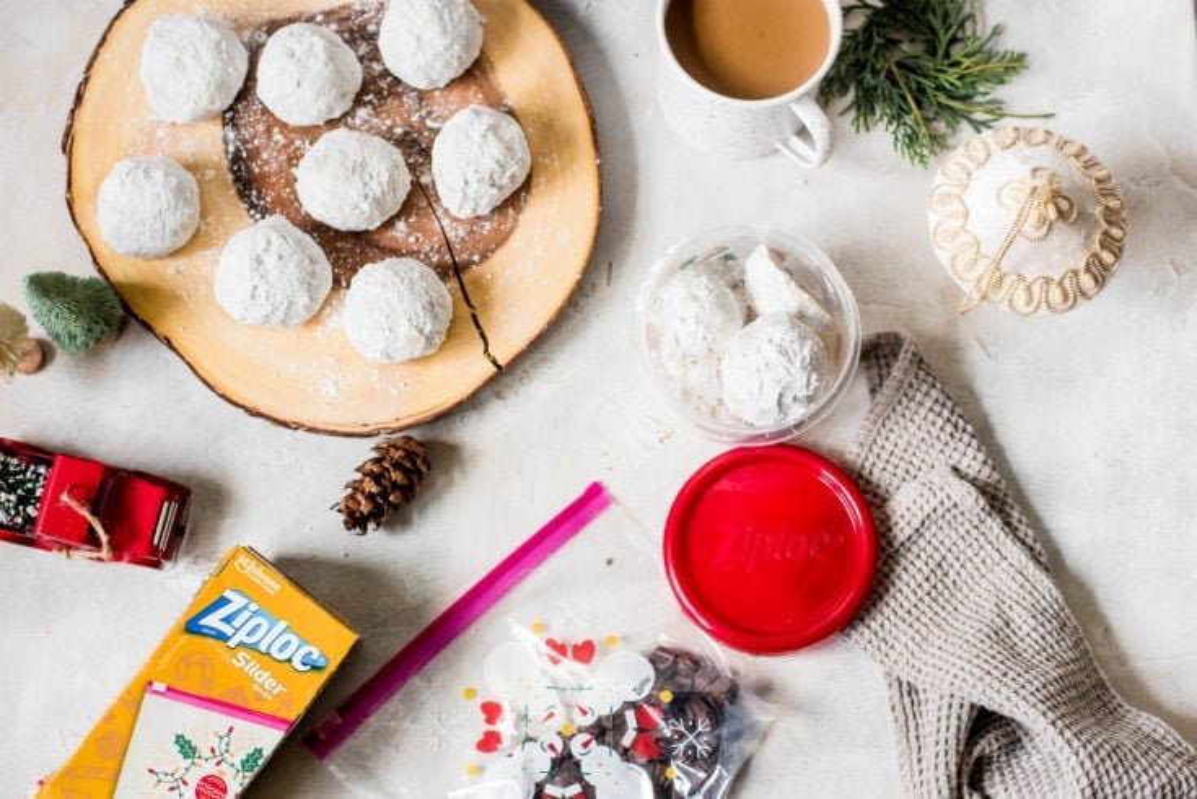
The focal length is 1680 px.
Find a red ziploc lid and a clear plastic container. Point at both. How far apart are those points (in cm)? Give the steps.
Red ziploc lid: pixel (769, 549), depth ≈ 79.9 cm
Clear plastic container: pixel (727, 266), depth ≈ 80.0 cm
Difference in the image plane ≈ 13.6 cm
Depth difference = 80.0 - 79.9 = 0.1 cm
Distance = √(difference in the image plane² + depth difference²) = √(13.6² + 0.1²) = 13.6 cm
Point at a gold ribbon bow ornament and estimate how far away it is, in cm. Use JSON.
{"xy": [1026, 225], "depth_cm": 73.3}
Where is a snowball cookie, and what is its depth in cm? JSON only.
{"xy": [272, 275], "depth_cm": 76.4}
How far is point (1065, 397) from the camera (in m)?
0.816
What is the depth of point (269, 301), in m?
0.765
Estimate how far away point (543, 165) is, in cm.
79.5
